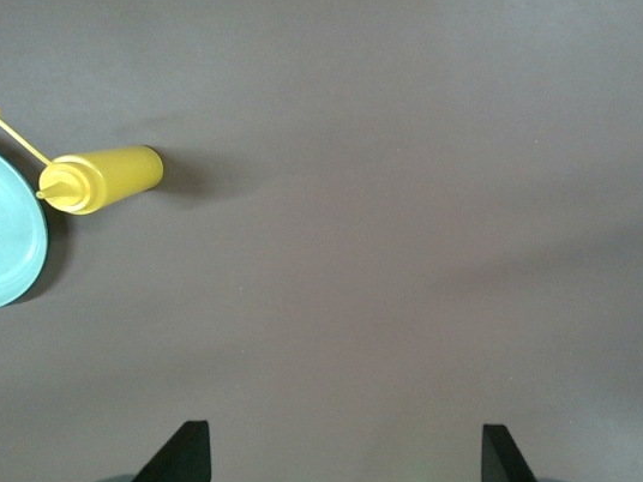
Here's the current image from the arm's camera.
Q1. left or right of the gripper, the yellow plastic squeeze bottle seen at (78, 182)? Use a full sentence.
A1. Relative to the gripper, the yellow plastic squeeze bottle seen at (78, 182) is on the left.

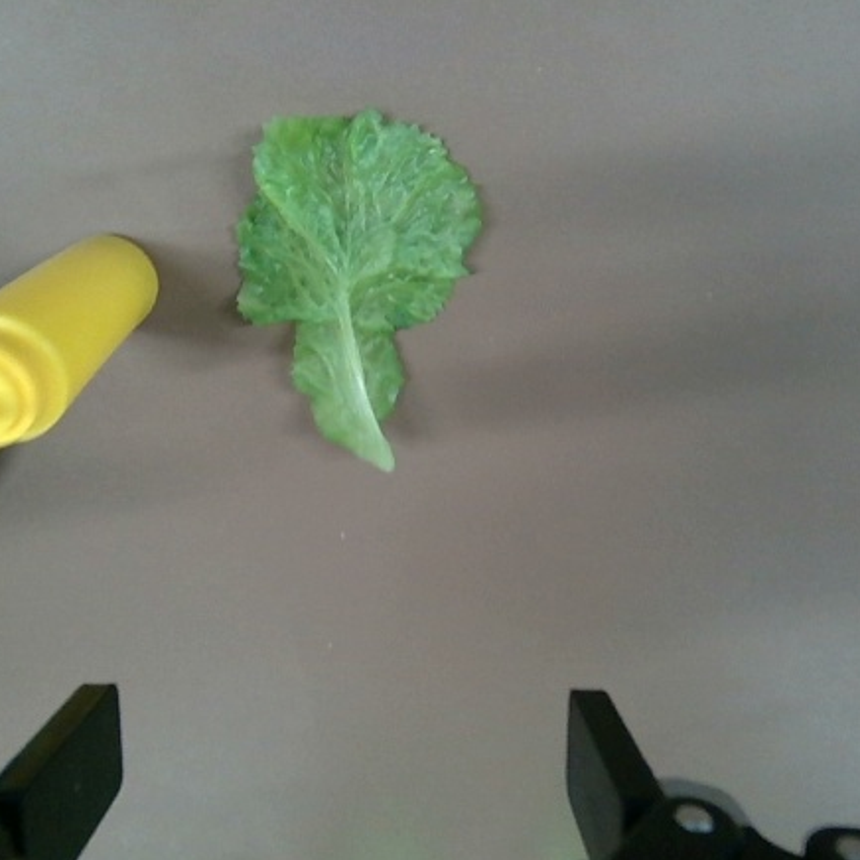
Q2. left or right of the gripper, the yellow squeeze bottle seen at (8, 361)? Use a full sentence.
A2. Relative to the gripper, the yellow squeeze bottle seen at (8, 361) is on the left.

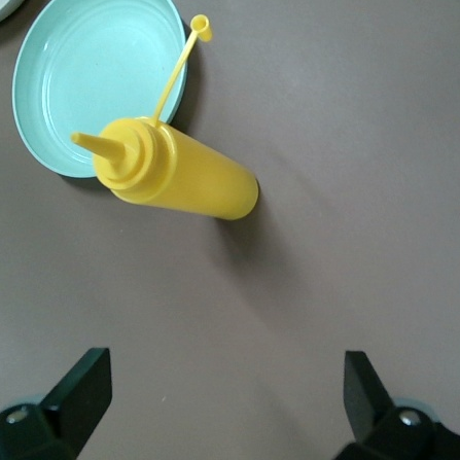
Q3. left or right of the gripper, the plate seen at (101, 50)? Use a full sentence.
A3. Relative to the gripper, the plate seen at (101, 50) is on the left.

